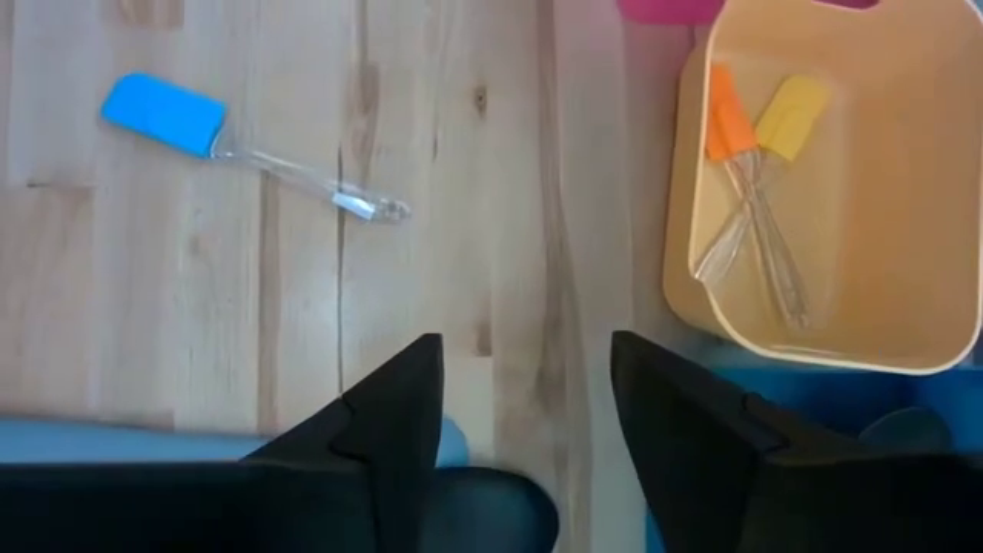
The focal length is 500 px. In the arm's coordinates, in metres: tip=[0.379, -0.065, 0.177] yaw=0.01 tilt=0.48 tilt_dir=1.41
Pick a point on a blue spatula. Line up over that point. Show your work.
Blue spatula: pixel (166, 114)
Where the gripper would land: (478, 343)
Gap right in the image ≈ -0.175 m
Gap up in the image ≈ 0.126 m
Image right, in the arm's axes = (cos(yaw), sin(yaw)) = (cos(0.01), sin(0.01)) = (1.000, 0.010)
Image up, in the arm's axes = (-sin(yaw), cos(yaw)) = (-0.010, 1.000)
Move = gap right × image right + gap up × image up = -0.175 × (1.000, 0.010) + 0.126 × (-0.010, 1.000) = (-0.176, 0.124) m
Target = tip + move = (0.379, -0.065) + (-0.176, 0.124) = (0.203, 0.059) m
Distance to move = √((-0.176)² + 0.124²) = 0.215 m
Lined up already (within 0.02 m)? 0.215 ≥ 0.02, so no
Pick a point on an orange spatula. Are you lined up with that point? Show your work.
Orange spatula: pixel (725, 131)
Where the gripper would land: (478, 343)
Gap right in the image ≈ 0.154 m
Gap up in the image ≈ 0.131 m
Image right, in the arm's axes = (cos(yaw), sin(yaw)) = (cos(0.01), sin(0.01)) = (1.000, 0.010)
Image up, in the arm's axes = (-sin(yaw), cos(yaw)) = (-0.010, 1.000)
Move = gap right × image right + gap up × image up = 0.154 × (1.000, 0.010) + 0.131 × (-0.010, 1.000) = (0.153, 0.133) m
Target = tip + move = (0.379, -0.065) + (0.153, 0.133) = (0.532, 0.068) m
Distance to move = √(0.153² + 0.133²) = 0.203 m
Lined up (within 0.02 m)? 0.203 ≥ 0.02, so no
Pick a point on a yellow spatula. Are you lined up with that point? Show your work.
Yellow spatula: pixel (791, 119)
Where the gripper would land: (478, 343)
Gap right in the image ≈ 0.200 m
Gap up in the image ≈ 0.142 m
Image right, in the arm's axes = (cos(yaw), sin(yaw)) = (cos(0.01), sin(0.01)) = (1.000, 0.010)
Image up, in the arm's axes = (-sin(yaw), cos(yaw)) = (-0.010, 1.000)
Move = gap right × image right + gap up × image up = 0.200 × (1.000, 0.010) + 0.142 × (-0.010, 1.000) = (0.199, 0.144) m
Target = tip + move = (0.379, -0.065) + (0.199, 0.144) = (0.578, 0.079) m
Distance to move = √(0.199² + 0.144²) = 0.246 m
Lined up (within 0.02 m)? 0.246 ≥ 0.02, so no
